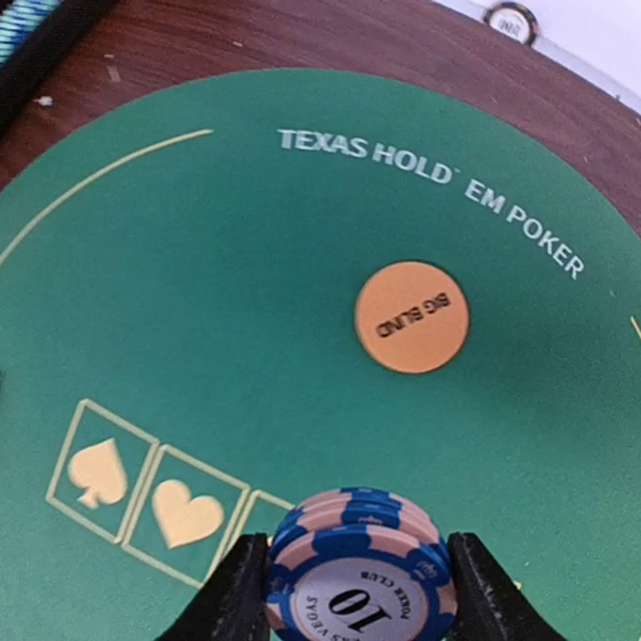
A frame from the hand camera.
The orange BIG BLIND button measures 5.1 centimeters across.
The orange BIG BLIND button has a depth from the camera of 19.6 centimeters.
